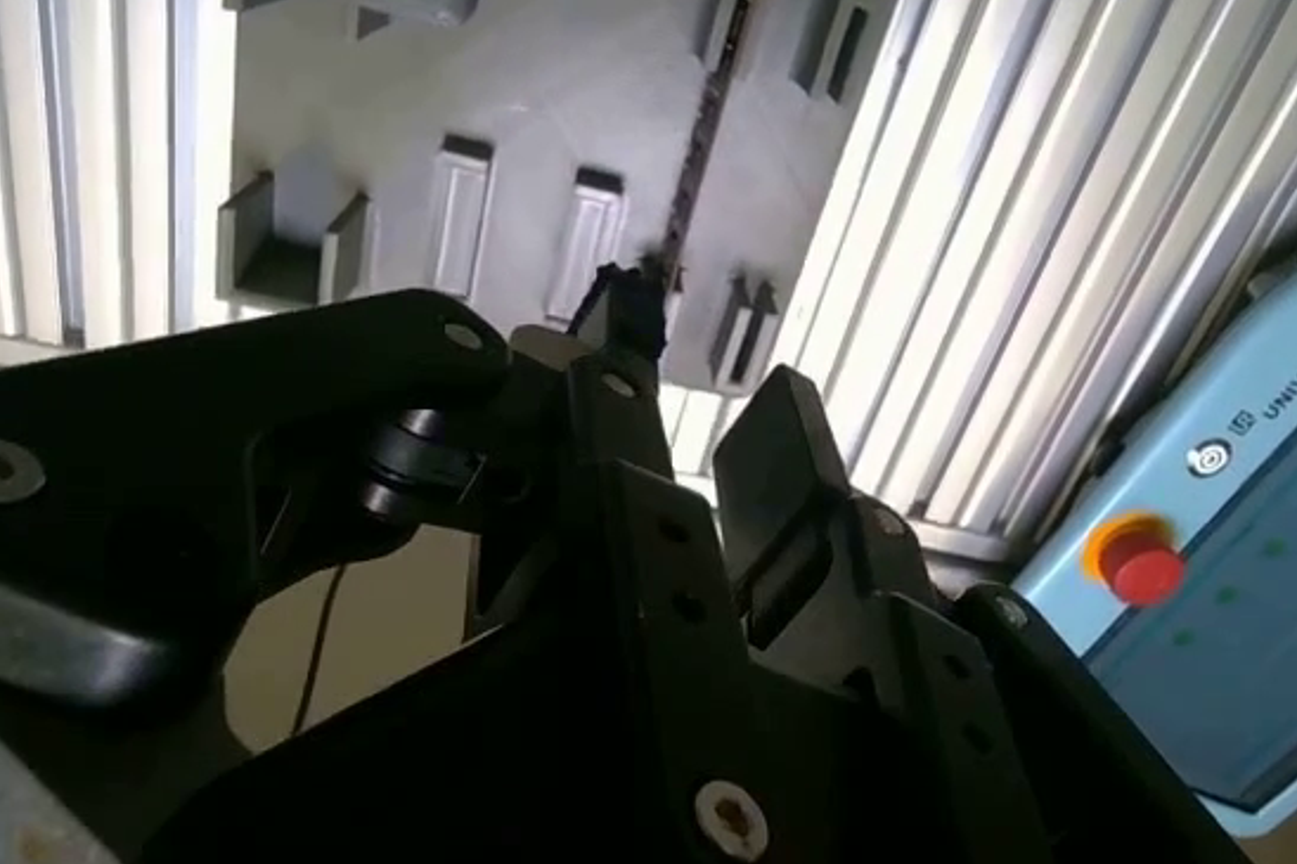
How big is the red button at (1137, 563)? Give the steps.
Real size ≈ 3.1 cm
Opposite edges: (1114, 537), (1167, 597)
Apparent size = √((1167 − 1114)² + (597 − 537)²) = 80 px
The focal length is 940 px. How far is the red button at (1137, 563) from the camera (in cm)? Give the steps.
Depth = focal length × real size ÷ apparent size = 940 × 3.1 ÷ 80 = 36.4 cm
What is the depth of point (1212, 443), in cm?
35.9
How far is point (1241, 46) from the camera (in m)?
0.323
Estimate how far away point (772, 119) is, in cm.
32.3
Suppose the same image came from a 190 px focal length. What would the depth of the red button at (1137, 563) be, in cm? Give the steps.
Depth = focal length × real size ÷ apparent size = 190 × 3.1 ÷ 80 = 7.4 cm
